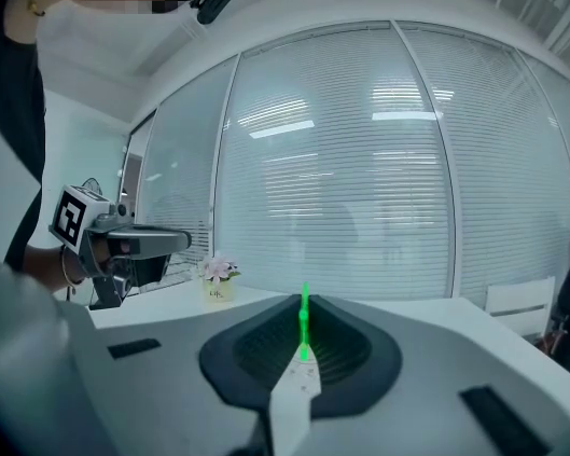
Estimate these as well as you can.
Q: What depth does the camera see the point at 367,284 at, in millimeters?
A: 561 millimeters
Q: Which one's further back, the point at 440,148 or the point at 384,79?
A: the point at 384,79
Q: Of the two, the point at 279,238 and the point at 370,289, which is closest to the camera?
A: the point at 370,289
Q: Distance, the point at 384,79 to the point at 367,284, in millimeters?
A: 929 millimeters
